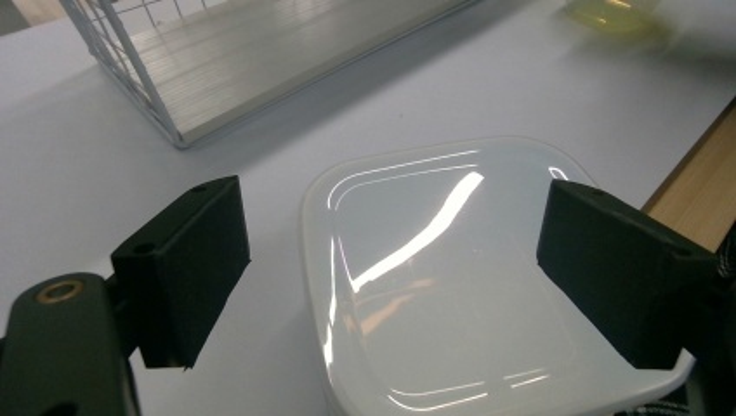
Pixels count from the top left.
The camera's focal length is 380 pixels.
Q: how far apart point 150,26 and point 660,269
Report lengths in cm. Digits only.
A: 42.3
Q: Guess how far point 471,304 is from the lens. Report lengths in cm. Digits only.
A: 19.3
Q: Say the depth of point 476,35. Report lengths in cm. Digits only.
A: 36.0
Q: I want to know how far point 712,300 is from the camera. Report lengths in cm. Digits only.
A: 7.0
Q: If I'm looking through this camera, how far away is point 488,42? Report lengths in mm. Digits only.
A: 353
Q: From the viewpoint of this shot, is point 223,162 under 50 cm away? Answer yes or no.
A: yes
